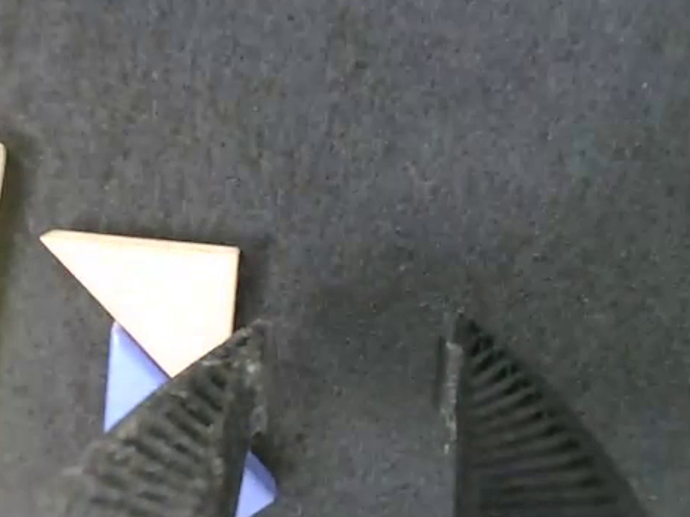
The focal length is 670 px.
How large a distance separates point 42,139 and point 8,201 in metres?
0.014

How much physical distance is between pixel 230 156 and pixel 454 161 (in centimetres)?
4.2

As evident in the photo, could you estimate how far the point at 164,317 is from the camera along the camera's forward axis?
127 mm

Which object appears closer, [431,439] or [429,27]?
[429,27]

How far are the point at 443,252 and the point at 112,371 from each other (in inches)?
2.71

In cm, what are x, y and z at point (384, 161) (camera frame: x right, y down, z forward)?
(0.7, -1.8, 12.7)

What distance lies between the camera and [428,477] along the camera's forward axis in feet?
0.476

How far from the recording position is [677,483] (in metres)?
0.150

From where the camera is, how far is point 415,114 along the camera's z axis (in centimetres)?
12.5

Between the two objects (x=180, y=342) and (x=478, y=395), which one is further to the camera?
(x=180, y=342)

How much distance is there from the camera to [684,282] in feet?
0.452

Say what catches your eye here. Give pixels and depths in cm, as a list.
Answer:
- dark blue triangle (127, 367): 13.0 cm
- tan triangle (165, 286): 12.5 cm

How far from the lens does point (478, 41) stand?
123 mm

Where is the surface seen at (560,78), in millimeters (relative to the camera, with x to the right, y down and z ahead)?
(40, -33, 125)

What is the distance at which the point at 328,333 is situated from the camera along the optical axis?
0.443 ft

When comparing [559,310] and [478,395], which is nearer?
[478,395]

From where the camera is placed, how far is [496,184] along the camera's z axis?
0.425ft

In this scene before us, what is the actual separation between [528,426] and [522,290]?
1.63 inches
